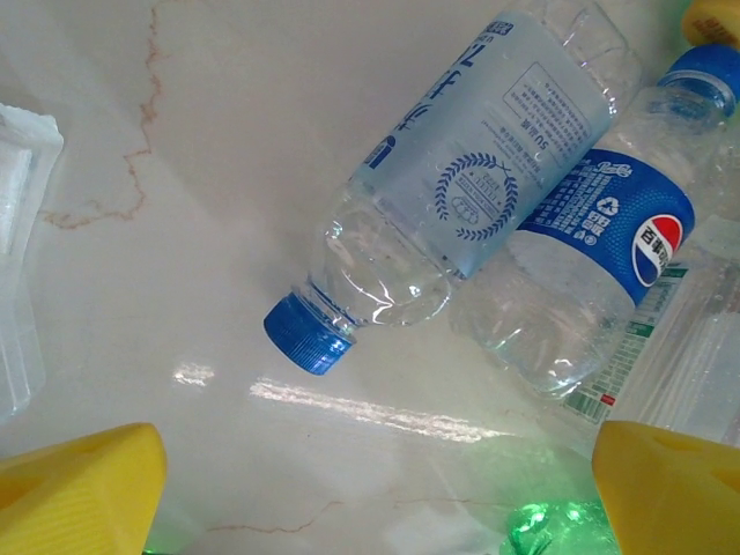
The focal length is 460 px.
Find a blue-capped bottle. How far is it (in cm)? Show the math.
Position in the image: (540, 83)
Opposite edges: (390, 132), (504, 238)
Apparent span = √((504 − 390)² + (238 − 132)²) = 156 px
True span ≈ 5.3 cm
Depth = focal length × true span ÷ apparent span = 460 × 5.3 ÷ 156 = 15.6 cm
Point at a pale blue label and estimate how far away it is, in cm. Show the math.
Position in the image: (504, 124)
Opposite edges: (404, 233), (568, 55)
Apparent span = √((568 − 404)² + (233 − 55)²) = 242 px
True span ≈ 7.8 cm
Depth = focal length × true span ÷ apparent span = 460 × 7.8 ÷ 242 = 14.8 cm
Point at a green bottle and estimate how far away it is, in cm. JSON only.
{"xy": [559, 526], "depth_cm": 23.2}
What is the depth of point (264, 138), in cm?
19.2
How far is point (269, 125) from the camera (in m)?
0.192
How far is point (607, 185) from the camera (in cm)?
16.1
